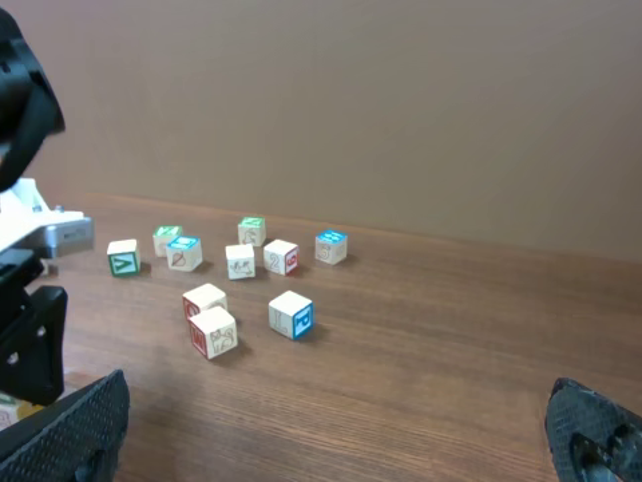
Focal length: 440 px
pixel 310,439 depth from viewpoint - 30.5 centimeters
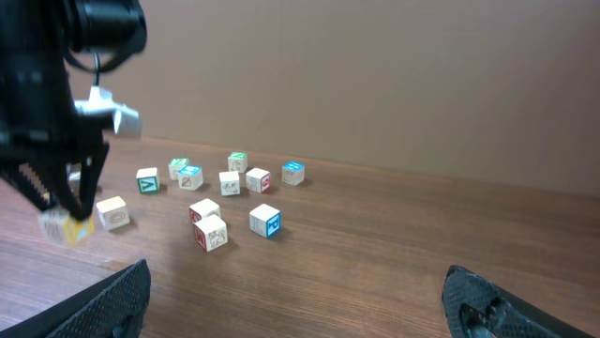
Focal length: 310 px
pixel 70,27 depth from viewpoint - 24.8 centimeters
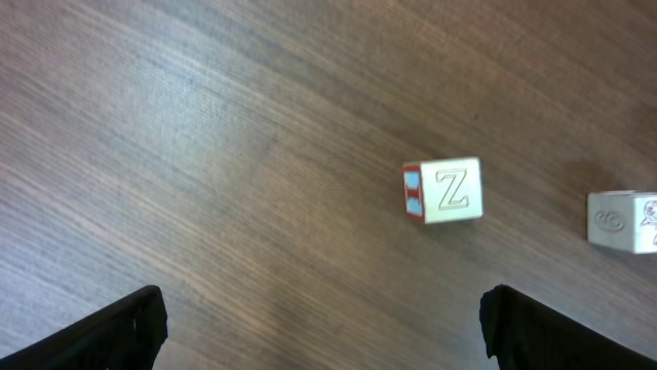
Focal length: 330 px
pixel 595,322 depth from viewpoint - 20.8 centimeters
